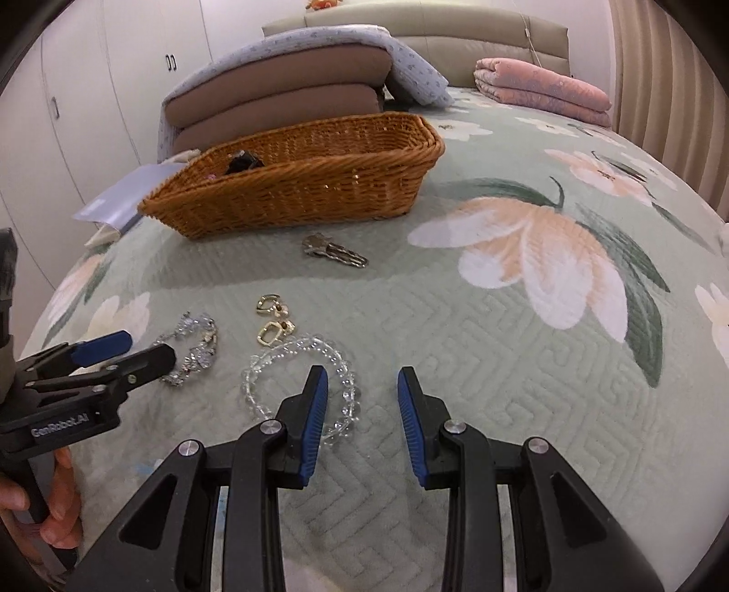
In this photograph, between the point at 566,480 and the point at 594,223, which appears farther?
the point at 594,223

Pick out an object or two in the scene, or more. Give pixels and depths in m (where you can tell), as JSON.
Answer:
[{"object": "floral bed", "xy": [523, 345], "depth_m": 0.131}, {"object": "clear round-bead bracelet", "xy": [300, 380]}, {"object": "brown wicker basket", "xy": [310, 189], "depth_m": 0.192}]

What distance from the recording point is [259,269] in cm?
20.0

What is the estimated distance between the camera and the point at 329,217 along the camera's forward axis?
22.2cm

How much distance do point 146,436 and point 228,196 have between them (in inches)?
7.26

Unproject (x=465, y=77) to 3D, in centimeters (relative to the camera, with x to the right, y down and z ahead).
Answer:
(58.2, -129.5, 113.3)

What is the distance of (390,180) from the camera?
0.597ft

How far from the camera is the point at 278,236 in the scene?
0.228 metres

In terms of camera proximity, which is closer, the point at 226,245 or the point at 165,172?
the point at 226,245

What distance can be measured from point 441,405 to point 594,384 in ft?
0.312

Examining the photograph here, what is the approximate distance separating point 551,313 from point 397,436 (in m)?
0.115

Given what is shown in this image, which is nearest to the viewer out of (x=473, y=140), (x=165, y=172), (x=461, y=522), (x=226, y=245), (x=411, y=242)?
(x=461, y=522)

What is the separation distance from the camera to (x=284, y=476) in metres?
0.062

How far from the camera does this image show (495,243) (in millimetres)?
188

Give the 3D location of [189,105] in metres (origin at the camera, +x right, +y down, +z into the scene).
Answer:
(-0.477, -0.540, 0.509)

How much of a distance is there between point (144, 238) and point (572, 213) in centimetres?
52.4

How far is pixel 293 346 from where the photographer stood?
0.149m

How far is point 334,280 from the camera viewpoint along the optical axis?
18.2 centimetres
